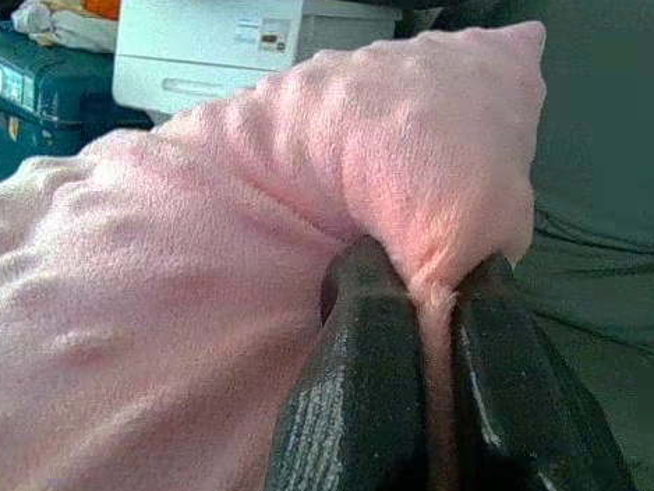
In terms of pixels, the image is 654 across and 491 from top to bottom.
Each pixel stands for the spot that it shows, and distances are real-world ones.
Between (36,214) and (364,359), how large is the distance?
104mm

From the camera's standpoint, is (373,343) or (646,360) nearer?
(373,343)

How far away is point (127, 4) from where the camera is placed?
0.906m

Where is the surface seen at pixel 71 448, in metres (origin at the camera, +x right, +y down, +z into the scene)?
(-0.035, 0.028, 0.082)

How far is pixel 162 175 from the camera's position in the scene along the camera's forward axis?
126 mm

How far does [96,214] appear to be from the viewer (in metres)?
0.121

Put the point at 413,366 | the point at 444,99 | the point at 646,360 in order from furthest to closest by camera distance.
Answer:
the point at 646,360, the point at 444,99, the point at 413,366

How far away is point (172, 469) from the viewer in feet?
0.268

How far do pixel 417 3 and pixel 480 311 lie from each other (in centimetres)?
94.4

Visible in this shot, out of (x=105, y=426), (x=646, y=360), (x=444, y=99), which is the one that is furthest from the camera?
(x=646, y=360)

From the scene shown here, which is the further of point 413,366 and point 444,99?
point 444,99

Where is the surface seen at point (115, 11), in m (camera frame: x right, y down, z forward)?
(-0.373, -0.413, 1.018)

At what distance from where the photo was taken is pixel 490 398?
0.199 feet

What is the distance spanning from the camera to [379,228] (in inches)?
3.72

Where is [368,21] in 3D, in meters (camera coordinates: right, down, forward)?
(0.070, -0.374, 0.932)

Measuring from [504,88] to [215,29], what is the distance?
781 millimetres

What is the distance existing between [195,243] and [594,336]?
2.820 feet

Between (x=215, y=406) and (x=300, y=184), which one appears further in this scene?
(x=300, y=184)

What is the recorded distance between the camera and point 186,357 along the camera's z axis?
0.309 ft

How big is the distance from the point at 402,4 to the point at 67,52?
22.54 inches

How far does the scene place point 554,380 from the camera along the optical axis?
2.45 inches

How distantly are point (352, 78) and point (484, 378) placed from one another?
78 mm

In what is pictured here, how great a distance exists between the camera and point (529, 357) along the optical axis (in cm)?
6.4
